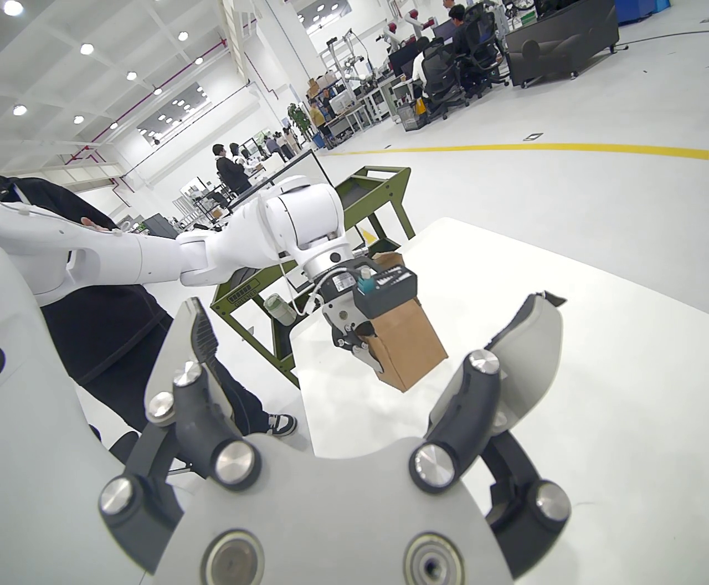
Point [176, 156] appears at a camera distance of 5704 mm.
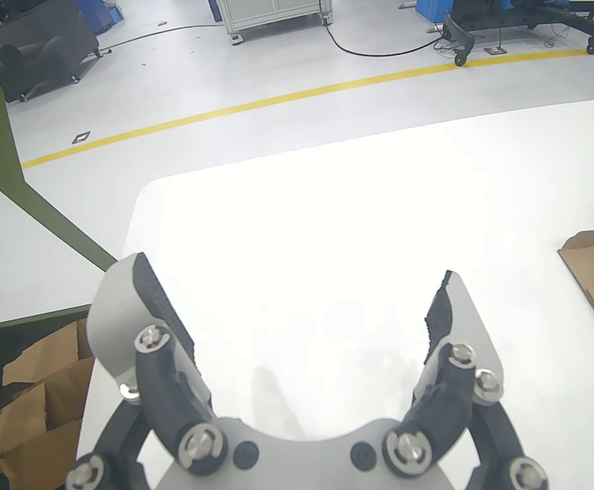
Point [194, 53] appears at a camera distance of 2522 mm.
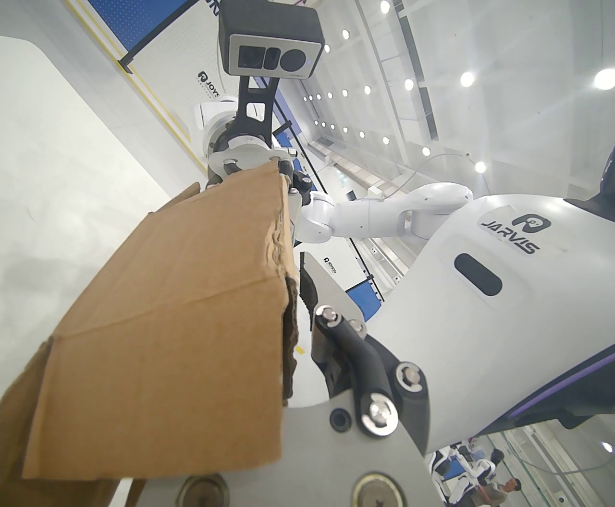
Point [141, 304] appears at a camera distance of 70 mm.
